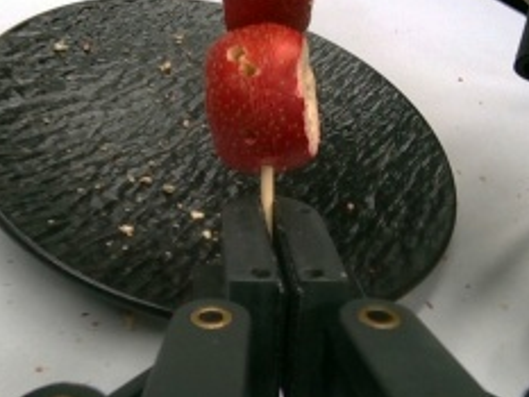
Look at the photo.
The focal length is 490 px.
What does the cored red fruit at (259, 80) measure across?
2 cm

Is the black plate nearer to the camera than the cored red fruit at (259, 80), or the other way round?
The cored red fruit

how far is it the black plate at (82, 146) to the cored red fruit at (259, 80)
12 cm

